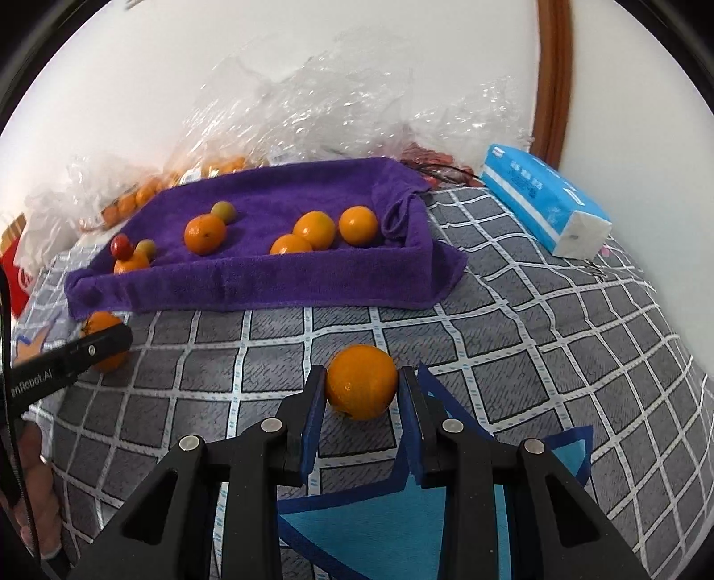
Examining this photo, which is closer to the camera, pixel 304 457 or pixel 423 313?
pixel 304 457

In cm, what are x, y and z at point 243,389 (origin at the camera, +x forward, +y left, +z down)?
(13.7, 6.5, 4.7)

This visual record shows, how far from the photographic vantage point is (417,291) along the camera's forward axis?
0.169 meters

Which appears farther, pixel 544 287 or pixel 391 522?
pixel 544 287

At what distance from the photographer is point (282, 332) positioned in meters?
0.166

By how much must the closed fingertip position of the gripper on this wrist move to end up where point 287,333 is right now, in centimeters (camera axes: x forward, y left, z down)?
(3.6, 4.7, -1.8)

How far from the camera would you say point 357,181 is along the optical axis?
0.304 m

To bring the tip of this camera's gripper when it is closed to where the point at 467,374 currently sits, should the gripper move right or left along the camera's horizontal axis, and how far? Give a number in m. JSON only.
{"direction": "right", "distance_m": 0.055}

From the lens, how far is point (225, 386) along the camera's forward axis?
13.7cm

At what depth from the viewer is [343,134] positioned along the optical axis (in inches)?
11.82

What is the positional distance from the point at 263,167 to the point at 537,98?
1.763 ft

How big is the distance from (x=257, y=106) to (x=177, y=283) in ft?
1.085

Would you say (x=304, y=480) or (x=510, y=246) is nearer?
(x=304, y=480)

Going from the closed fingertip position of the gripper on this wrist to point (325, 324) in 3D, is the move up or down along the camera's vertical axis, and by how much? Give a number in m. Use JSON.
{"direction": "up", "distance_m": 0.024}

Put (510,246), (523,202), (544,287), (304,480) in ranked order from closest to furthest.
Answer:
(304,480)
(544,287)
(510,246)
(523,202)

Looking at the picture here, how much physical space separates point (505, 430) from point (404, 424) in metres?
0.063

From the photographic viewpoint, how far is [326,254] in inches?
6.33

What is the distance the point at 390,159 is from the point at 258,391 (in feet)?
0.929

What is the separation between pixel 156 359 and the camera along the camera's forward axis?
0.146 meters

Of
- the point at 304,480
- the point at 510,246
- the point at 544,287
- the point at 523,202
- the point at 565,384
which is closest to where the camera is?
the point at 304,480

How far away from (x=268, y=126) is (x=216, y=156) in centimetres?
9.6

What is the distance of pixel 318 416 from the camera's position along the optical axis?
0.090m

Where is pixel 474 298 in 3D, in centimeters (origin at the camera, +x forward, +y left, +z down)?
(17.3, -7.5, -0.4)

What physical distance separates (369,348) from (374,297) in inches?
2.36

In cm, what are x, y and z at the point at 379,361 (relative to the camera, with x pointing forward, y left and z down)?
(11.0, -0.7, 2.3)

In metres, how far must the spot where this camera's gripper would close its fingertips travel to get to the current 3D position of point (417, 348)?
0.038

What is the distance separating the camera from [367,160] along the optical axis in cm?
30.1
